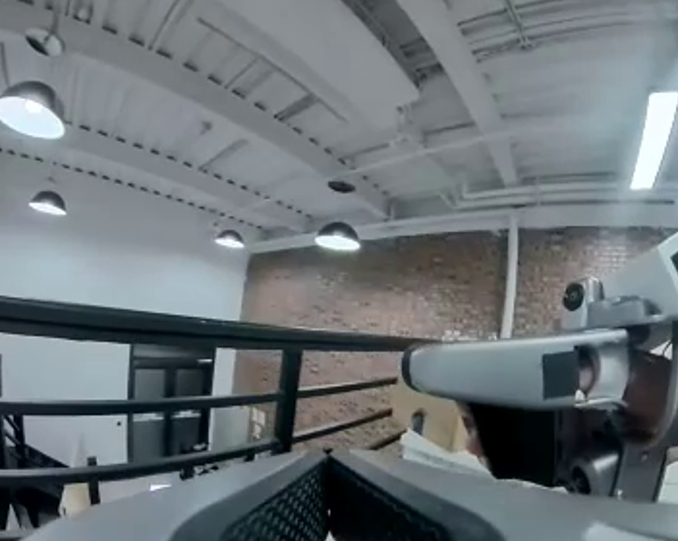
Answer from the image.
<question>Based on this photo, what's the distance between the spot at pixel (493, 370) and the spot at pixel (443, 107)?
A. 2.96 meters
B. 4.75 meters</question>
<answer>A</answer>
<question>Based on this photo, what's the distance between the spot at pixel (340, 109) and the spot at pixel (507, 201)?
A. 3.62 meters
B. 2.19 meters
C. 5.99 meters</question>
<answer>B</answer>
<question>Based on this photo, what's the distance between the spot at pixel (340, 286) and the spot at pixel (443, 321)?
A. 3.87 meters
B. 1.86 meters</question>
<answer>B</answer>
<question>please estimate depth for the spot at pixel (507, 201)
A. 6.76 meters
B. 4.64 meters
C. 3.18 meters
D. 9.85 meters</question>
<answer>C</answer>
